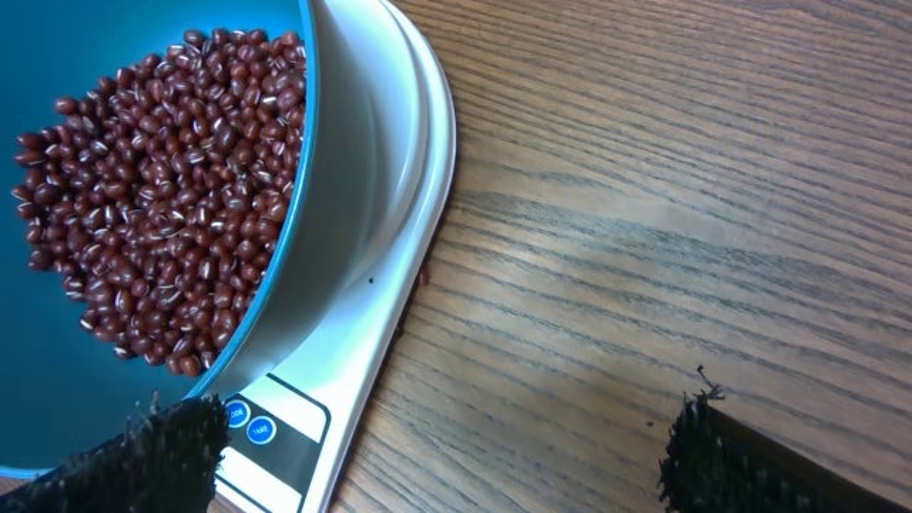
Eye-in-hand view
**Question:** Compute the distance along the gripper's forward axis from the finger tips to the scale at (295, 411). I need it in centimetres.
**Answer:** 6.8 cm

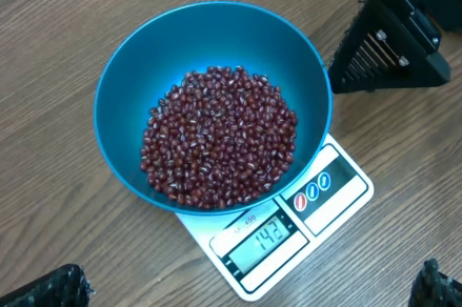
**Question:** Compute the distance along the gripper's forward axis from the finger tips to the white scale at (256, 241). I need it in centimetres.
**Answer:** 16.2 cm

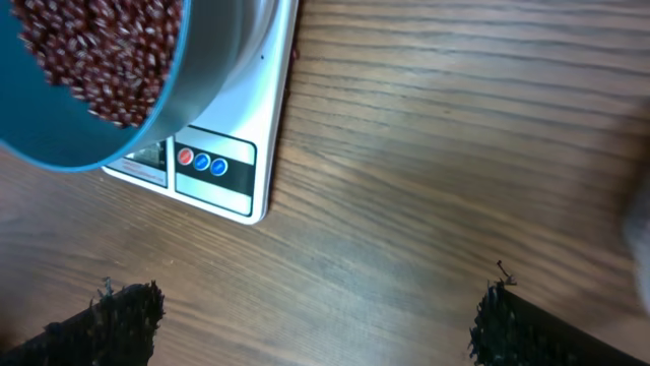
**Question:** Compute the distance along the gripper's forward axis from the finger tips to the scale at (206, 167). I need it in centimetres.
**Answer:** 14.2 cm

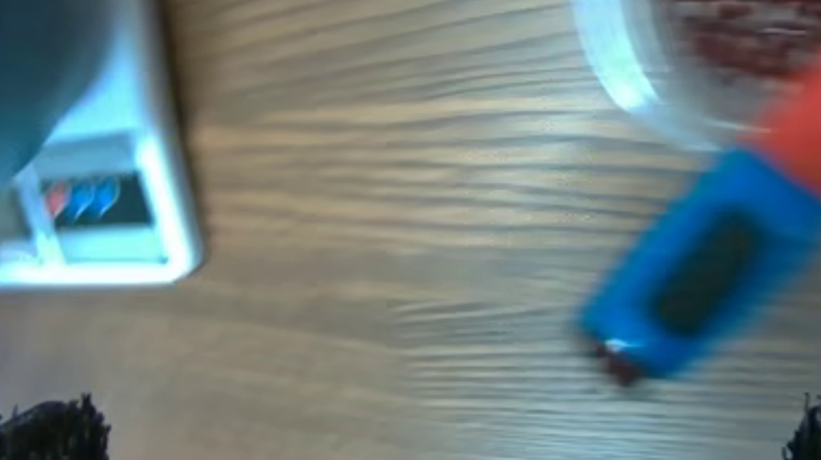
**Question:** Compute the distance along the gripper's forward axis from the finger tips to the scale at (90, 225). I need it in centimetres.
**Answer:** 19.0 cm

